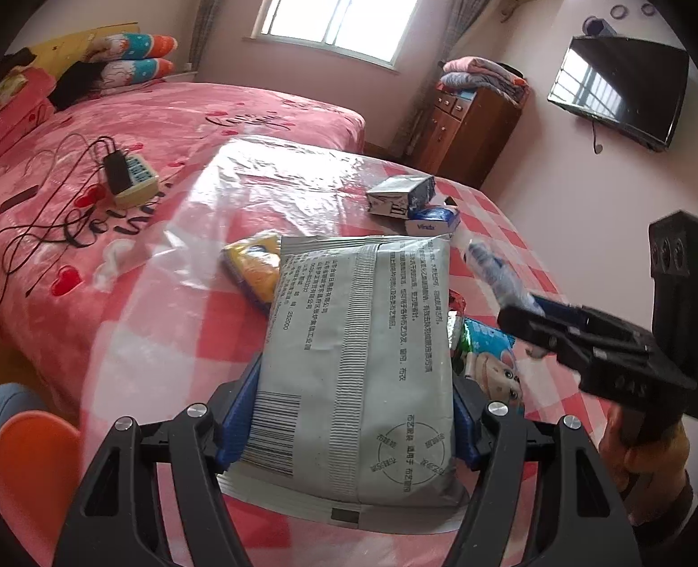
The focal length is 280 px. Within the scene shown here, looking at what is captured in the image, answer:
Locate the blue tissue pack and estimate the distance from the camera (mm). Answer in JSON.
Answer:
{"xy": [434, 221], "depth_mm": 291}

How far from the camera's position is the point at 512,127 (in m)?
1.200

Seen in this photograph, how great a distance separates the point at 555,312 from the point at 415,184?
222mm

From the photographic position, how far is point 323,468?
0.243 ft

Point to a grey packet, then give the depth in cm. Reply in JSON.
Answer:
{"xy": [364, 350], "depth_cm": 9.7}

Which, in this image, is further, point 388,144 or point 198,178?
point 388,144

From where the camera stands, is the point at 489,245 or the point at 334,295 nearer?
the point at 334,295

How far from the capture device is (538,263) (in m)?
0.422

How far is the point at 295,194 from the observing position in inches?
12.31

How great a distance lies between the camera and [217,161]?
0.307m

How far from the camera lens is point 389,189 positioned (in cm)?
31.2

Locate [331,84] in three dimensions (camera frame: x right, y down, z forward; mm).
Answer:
(-158, -1822, 2044)

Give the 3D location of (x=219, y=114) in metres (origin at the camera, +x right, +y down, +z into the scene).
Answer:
(-0.450, -0.589, 0.748)

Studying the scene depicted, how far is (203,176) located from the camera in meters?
0.269

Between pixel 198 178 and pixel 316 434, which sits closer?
pixel 316 434

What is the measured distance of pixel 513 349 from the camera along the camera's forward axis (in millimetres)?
239

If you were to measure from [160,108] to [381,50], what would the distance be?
2.127 meters

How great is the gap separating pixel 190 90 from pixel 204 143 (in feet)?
3.420

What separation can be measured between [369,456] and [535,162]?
1.424 m
